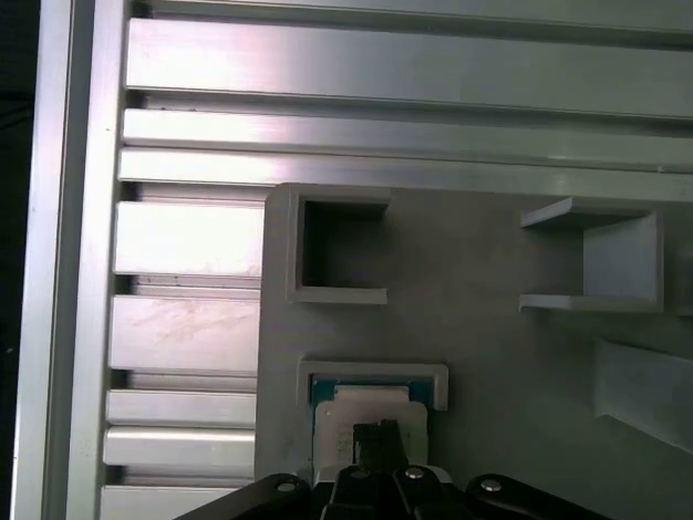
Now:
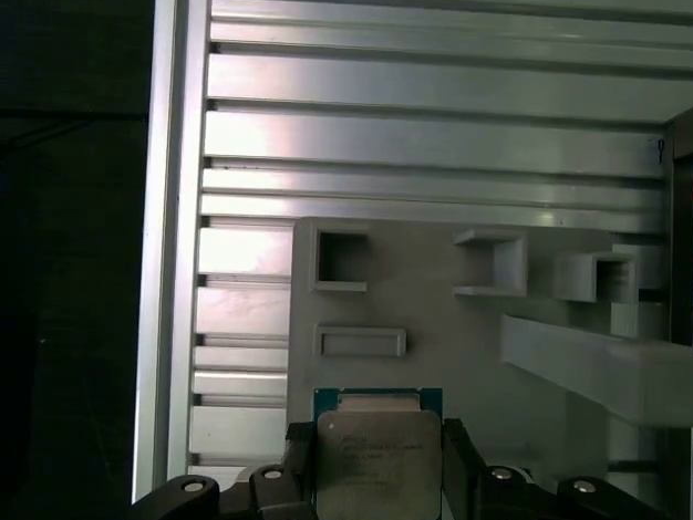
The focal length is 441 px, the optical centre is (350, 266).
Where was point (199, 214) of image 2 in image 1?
[118, 179]
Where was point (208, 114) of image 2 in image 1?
[133, 23]
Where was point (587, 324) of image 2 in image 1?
out of view
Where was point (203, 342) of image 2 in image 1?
[123, 381]
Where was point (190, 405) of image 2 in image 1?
[101, 484]
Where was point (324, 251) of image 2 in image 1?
[314, 238]
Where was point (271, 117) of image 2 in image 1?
[234, 29]
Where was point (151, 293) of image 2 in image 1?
[38, 305]
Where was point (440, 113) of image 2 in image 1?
[495, 26]
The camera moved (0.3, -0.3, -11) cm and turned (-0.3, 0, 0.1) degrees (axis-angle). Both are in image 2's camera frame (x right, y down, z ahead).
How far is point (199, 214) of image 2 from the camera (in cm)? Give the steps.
In image 1: (118, 179)
Lens distortion: small
Corrected for the turn = (118, 179) rotated by (0.3, 0, -0.1) degrees = (118, 177)
Disparity in x = 118 - 199 = -81 px
Pixels from centre = 118 - 350 = -232 px
Depth = (focal length * move right - pixels from centre * move ahead) / disparity = (441 * 0.3 - (-232) * (-11)) / (-81) = (132.3 - 2552) / (-81) = -2419.7 / (-81) = 29.9 cm
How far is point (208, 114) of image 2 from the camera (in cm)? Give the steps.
In image 1: (133, 23)
Lens distortion: small
Corrected for the turn = (133, 23) rotated by (0.3, 0, -0.1) degrees = (132, 20)
Disparity in y = 20 - 114 = -94 px
Pixels from centre = 20 - 266 = -246 px
Depth = (focal length * move down - pixels from centre * move ahead) / disparity = (441 * (-0.3) - (-246) * (-11)) / (-94) = (-132.3 - 2706) / (-94) = -2838.3 / (-94) = 30.2 cm
